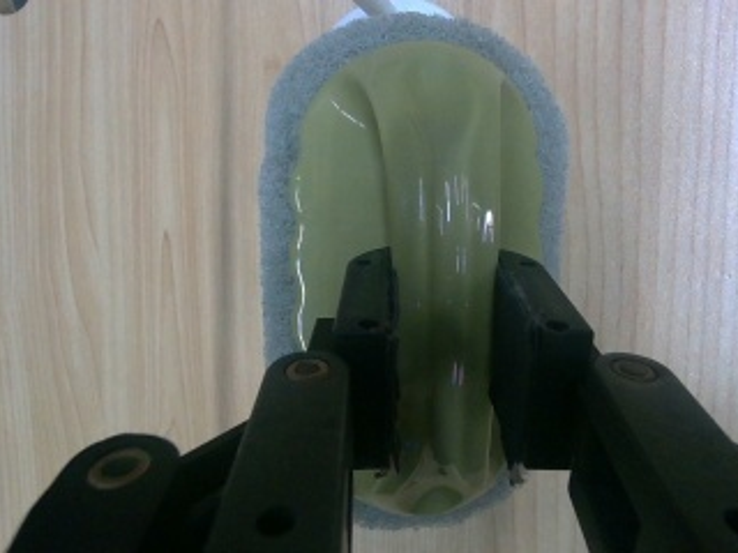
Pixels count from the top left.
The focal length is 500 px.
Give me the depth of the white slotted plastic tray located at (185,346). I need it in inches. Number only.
no white slotted plastic tray in this image
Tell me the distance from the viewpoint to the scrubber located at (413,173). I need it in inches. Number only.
3.8
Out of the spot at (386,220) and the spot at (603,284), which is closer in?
spot at (386,220)
